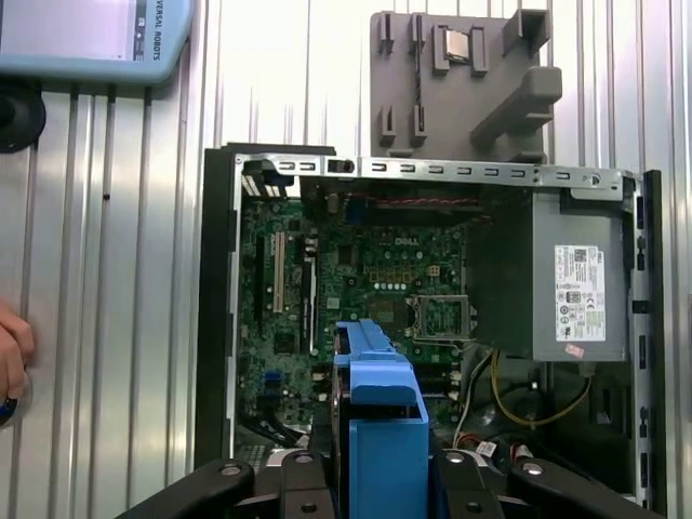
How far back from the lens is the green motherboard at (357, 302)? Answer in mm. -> The green motherboard at (357, 302) sits about 473 millimetres away.
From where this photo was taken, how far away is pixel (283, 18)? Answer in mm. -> Pixel (283, 18) sits about 503 millimetres away.
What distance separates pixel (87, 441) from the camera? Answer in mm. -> 456 millimetres or so.
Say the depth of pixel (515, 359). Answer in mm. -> Close to 495 millimetres.
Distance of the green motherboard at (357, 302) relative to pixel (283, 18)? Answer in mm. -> About 345 millimetres apart.
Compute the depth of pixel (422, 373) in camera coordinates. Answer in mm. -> That's 468 millimetres.
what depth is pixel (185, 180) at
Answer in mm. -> 484 millimetres, roughly.
